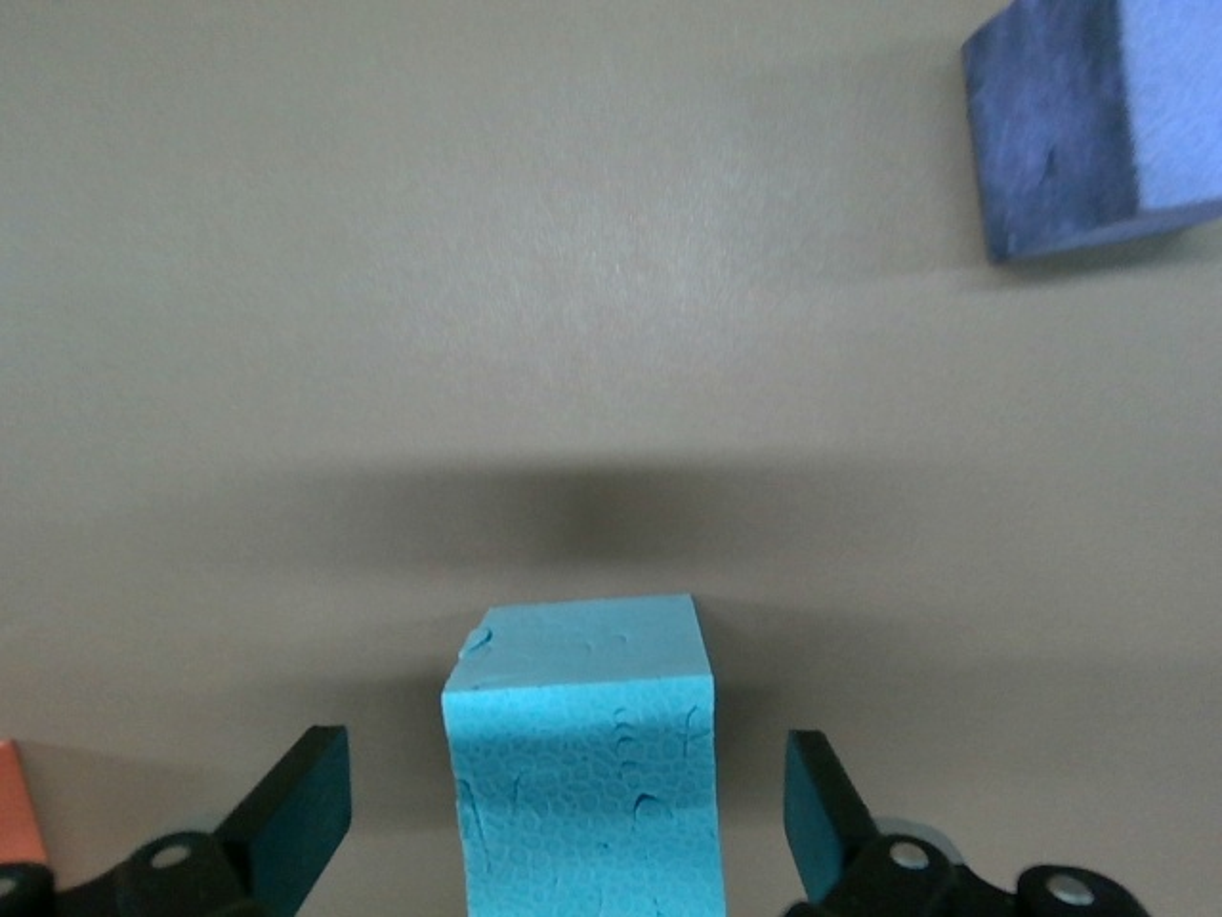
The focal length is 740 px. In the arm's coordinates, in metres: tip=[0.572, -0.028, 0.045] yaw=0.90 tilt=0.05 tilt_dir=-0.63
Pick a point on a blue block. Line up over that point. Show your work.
Blue block: pixel (581, 755)
Spot straight below the gripper: (570, 746)
Gap right in the image ≈ 0.003 m
Gap up in the image ≈ 0.002 m
Image right, in the arm's axes = (cos(yaw), sin(yaw)) = (cos(0.90), sin(0.90)) = (0.622, 0.783)
Image up, in the arm's axes = (-sin(yaw), cos(yaw)) = (-0.783, 0.622)
Move = gap right × image right + gap up × image up = 0.003 × (0.622, 0.783) + 0.002 × (-0.783, 0.622) = (0.000, 0.004) m
Target = tip + move = (0.572, -0.028) + (0.000, 0.004) = (0.572, -0.024) m
Distance to move = √(0.000² + 0.004²) = 0.004 m
Lined up already (within 0.02 m)? 0.004 < 0.02, so yes
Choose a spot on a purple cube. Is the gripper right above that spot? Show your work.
Purple cube: pixel (1100, 127)
Spot straight below the gripper: (570, 746)
Gap right in the image ≈ 0.115 m
Gap up in the image ≈ 0.131 m
Image right, in the arm's axes = (cos(yaw), sin(yaw)) = (cos(0.90), sin(0.90)) = (0.622, 0.783)
Image up, in the arm's axes = (-sin(yaw), cos(yaw)) = (-0.783, 0.622)
Move = gap right × image right + gap up × image up = 0.115 × (0.622, 0.783) + 0.131 × (-0.783, 0.622) = (-0.031, 0.172) m
Target = tip + move = (0.572, -0.028) + (-0.031, 0.172) = (0.541, 0.144) m
Distance to move = √((-0.031)² + 0.172²) = 0.175 m
Lined up (within 0.02 m)? 0.175 ≥ 0.02, so no
